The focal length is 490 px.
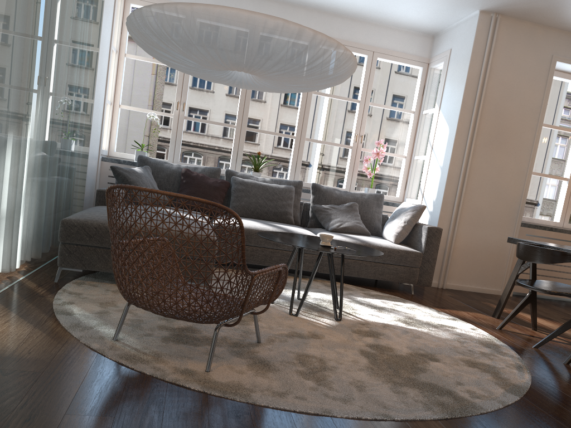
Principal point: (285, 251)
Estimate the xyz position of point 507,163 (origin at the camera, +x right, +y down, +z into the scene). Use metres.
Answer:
(2.32, -0.91, 5.15)

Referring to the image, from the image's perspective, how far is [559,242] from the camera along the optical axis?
5393 mm

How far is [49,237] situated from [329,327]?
210 cm

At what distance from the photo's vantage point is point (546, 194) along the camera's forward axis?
5294 centimetres

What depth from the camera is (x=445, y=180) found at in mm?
5082

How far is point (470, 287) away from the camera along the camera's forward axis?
5.29m

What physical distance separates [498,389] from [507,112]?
12.0ft

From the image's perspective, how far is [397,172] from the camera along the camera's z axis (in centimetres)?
5354

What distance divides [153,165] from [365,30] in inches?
113

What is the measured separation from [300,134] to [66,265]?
334 cm

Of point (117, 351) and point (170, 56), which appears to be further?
point (170, 56)

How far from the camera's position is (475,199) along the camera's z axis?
5.15 metres

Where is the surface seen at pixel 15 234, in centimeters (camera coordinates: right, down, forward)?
(-154, -9, 281)

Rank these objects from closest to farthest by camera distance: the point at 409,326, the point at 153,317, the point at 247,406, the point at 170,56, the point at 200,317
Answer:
the point at 247,406 < the point at 200,317 < the point at 153,317 < the point at 170,56 < the point at 409,326

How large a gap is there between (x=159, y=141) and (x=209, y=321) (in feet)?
202

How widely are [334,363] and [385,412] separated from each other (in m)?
0.49

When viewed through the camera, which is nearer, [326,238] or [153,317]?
[153,317]

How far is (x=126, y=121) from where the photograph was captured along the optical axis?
58975 millimetres

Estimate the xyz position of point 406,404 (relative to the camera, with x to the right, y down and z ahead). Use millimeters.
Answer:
(498, 629, 2023)

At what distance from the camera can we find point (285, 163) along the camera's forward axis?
5836cm

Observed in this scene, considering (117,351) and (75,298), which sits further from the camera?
(75,298)

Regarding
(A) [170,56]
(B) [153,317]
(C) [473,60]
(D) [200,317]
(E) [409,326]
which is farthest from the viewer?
(C) [473,60]

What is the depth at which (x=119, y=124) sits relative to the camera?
194 feet
